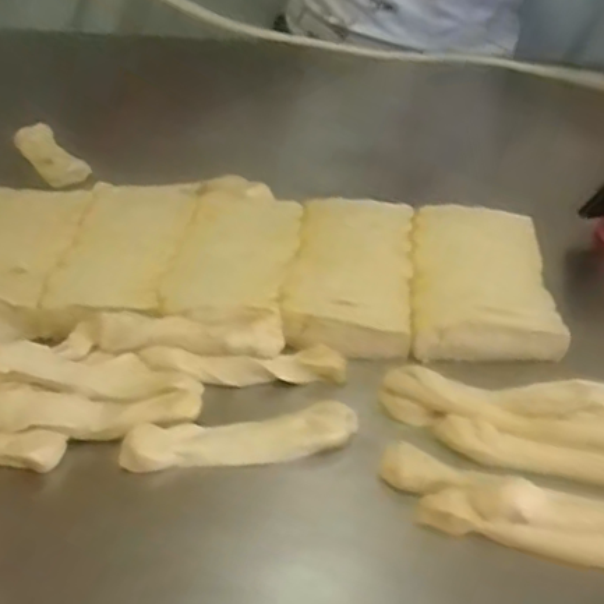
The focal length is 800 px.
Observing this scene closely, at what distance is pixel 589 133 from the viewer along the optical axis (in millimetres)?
1280

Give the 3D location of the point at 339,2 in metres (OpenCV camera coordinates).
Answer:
(0.055, -0.455, 1.291)

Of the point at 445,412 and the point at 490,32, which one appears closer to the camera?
the point at 445,412

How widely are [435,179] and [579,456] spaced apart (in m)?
0.745

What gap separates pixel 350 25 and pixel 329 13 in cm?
4.4

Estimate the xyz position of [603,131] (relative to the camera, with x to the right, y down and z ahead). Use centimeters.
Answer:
(45.0, -25.0, 126.5)

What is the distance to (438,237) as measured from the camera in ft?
2.463

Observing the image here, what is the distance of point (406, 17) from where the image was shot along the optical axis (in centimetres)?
127.7

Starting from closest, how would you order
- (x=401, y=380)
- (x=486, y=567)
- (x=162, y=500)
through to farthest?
(x=486, y=567) < (x=162, y=500) < (x=401, y=380)

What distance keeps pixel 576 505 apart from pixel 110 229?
18.50 inches

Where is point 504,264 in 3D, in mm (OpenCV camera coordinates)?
(176, -31, 718)

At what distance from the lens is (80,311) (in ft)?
2.159

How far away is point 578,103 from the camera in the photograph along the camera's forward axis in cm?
126.6

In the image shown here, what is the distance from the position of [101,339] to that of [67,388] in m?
0.061

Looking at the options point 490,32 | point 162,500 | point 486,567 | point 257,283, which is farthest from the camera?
point 490,32

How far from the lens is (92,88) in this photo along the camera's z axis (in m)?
1.385

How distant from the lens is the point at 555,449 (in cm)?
57.6

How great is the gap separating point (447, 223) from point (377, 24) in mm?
624

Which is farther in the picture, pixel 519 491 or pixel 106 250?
pixel 106 250

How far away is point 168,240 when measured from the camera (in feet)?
2.422

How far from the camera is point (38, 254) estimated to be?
744mm

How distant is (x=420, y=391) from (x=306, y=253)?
0.188m

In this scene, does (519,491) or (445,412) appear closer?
(519,491)
